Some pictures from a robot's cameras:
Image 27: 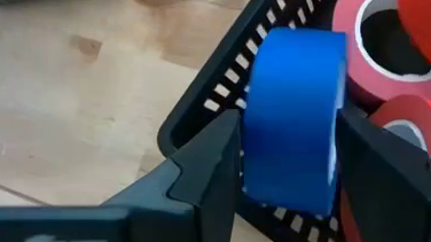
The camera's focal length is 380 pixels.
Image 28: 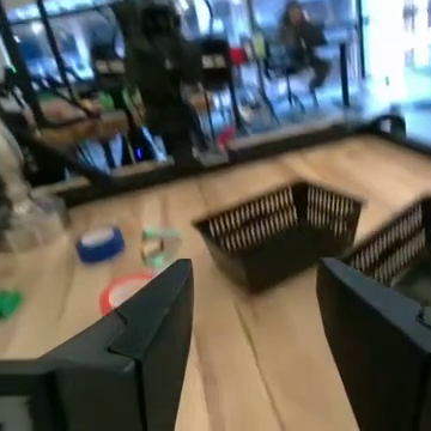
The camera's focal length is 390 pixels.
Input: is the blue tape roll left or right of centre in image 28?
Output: Left
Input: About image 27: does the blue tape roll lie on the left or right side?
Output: Right
